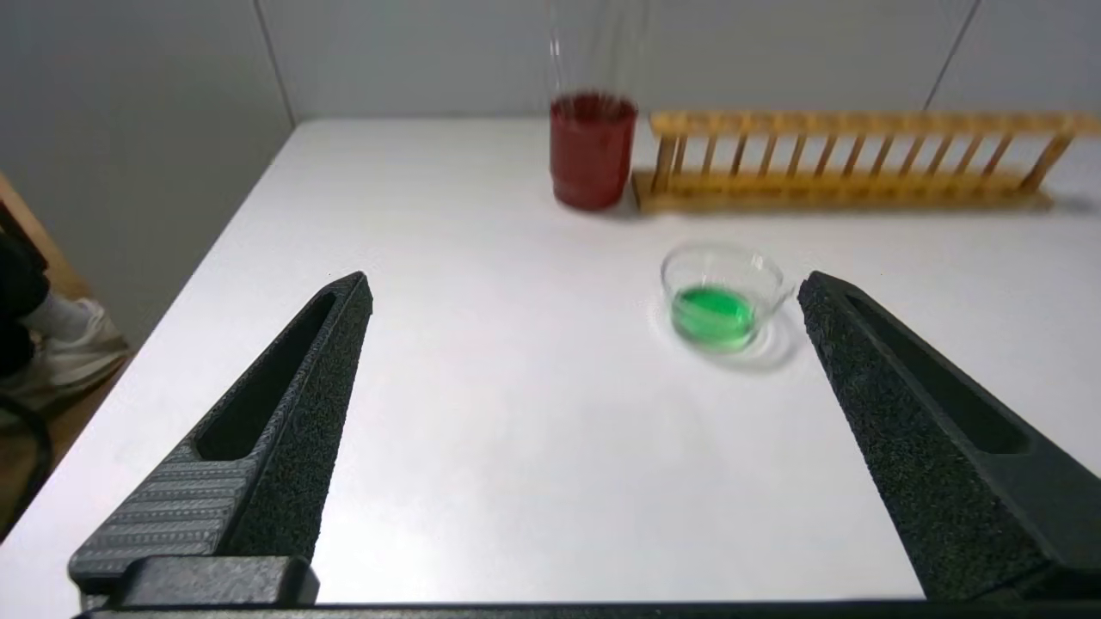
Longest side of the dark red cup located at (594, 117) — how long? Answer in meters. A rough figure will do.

That's around 0.11 m.

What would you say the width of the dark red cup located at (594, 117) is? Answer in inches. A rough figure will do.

Close to 3 in.

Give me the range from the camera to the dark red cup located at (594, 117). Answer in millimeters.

Roughly 522 mm from the viewpoint.

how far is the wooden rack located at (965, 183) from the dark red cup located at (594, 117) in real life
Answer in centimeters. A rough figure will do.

I get 37 cm.

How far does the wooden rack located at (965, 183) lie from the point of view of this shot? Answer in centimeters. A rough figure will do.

Its depth is about 53 cm.

